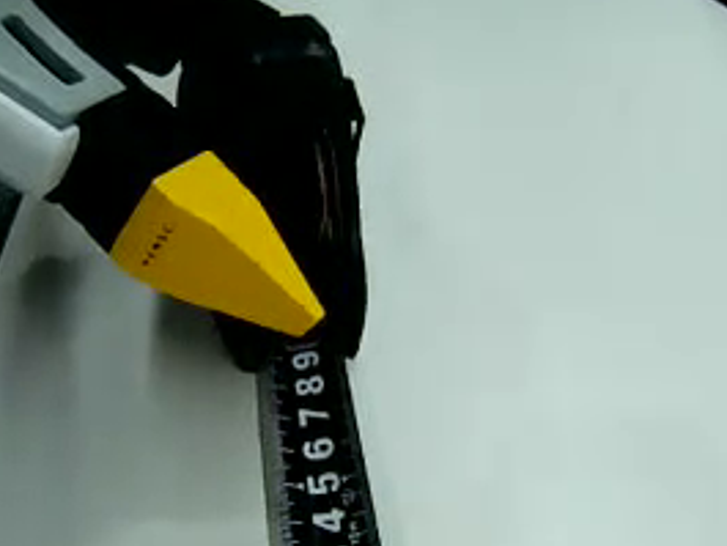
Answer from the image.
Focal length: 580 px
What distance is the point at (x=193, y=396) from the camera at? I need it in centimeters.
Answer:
The point at (x=193, y=396) sits about 16.5 centimeters away.
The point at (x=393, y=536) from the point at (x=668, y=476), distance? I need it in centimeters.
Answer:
I get 7.8 centimeters.
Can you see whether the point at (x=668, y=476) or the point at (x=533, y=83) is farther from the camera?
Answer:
The point at (x=533, y=83) is the farther one.
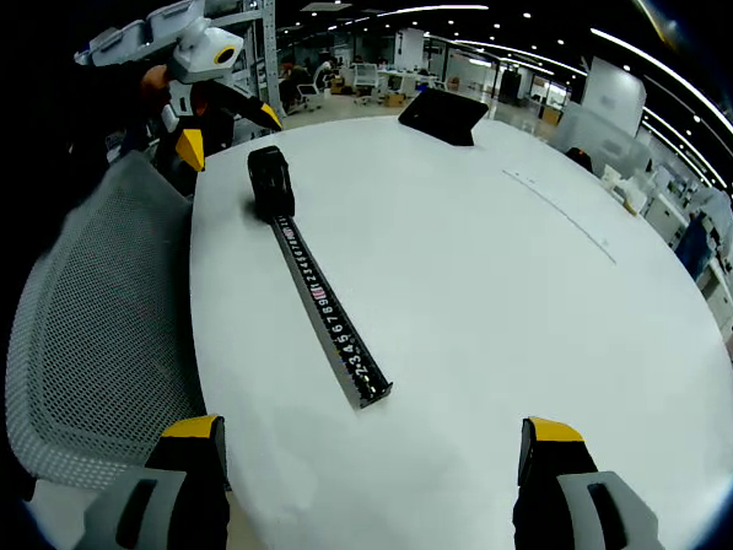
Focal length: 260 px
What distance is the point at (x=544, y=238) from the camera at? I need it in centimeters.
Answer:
The point at (x=544, y=238) sits about 29.5 centimeters away.
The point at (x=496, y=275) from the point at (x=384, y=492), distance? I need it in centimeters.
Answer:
I get 22.6 centimeters.
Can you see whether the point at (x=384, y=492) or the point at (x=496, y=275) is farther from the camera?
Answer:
The point at (x=496, y=275) is the farther one.
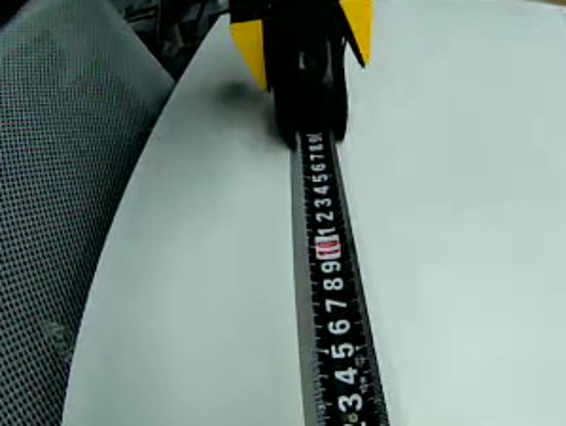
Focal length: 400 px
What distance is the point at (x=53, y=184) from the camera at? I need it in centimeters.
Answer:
The point at (x=53, y=184) sits about 24.2 centimeters away.
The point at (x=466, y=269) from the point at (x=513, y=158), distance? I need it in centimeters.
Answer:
I get 9.4 centimeters.
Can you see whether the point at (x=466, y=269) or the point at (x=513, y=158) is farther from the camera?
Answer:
The point at (x=513, y=158) is the farther one.
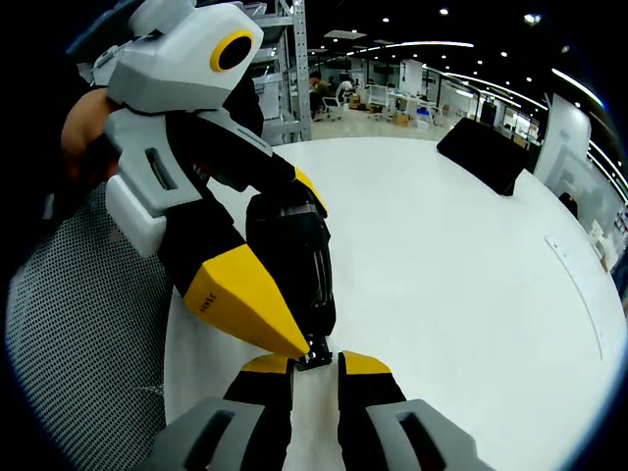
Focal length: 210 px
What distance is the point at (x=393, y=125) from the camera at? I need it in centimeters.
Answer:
The point at (x=393, y=125) sits about 309.8 centimeters away.
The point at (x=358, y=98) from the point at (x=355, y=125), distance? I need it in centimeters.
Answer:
I get 121.6 centimeters.
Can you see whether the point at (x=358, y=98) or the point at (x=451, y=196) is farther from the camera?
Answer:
The point at (x=358, y=98) is the farther one.
